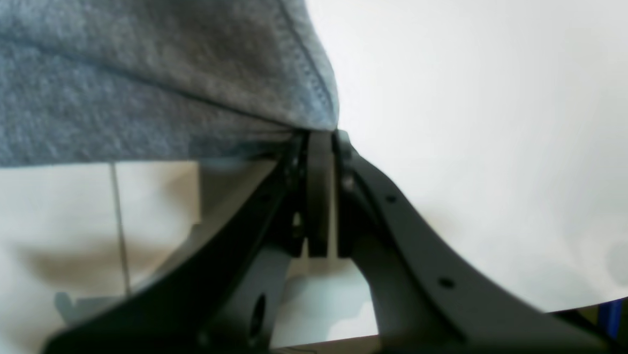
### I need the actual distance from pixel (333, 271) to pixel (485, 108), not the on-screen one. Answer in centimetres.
Roughly 10.7 centimetres in a straight line.

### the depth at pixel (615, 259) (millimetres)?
Somewhere near 192 millimetres.

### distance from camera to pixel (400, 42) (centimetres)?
Its depth is about 11.8 centimetres.

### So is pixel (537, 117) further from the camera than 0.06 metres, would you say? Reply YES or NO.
YES

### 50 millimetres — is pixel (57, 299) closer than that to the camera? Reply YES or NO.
NO

